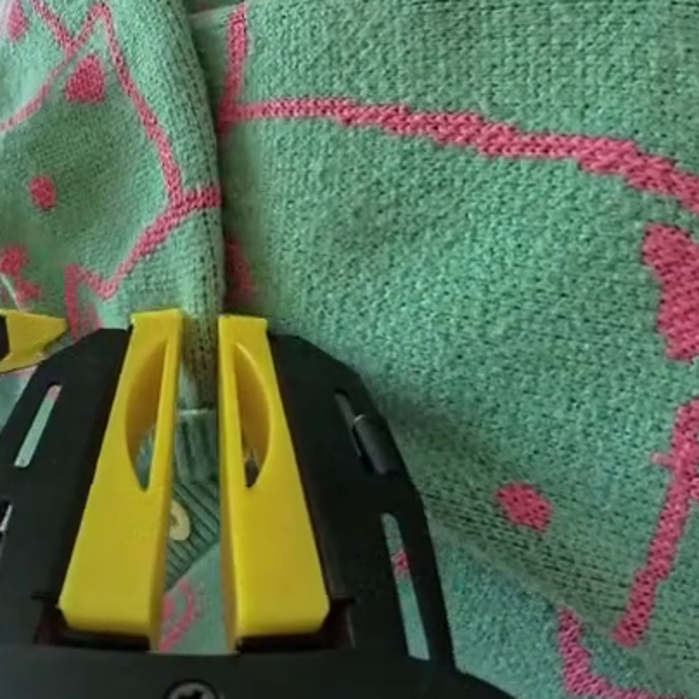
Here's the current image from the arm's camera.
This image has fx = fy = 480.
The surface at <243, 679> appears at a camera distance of 5 cm.
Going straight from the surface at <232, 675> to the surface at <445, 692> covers 3 cm.
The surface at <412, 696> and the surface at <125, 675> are 3 cm apart.
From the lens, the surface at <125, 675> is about 4 cm away.
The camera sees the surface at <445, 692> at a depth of 5 cm.
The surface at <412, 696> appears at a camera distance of 5 cm.
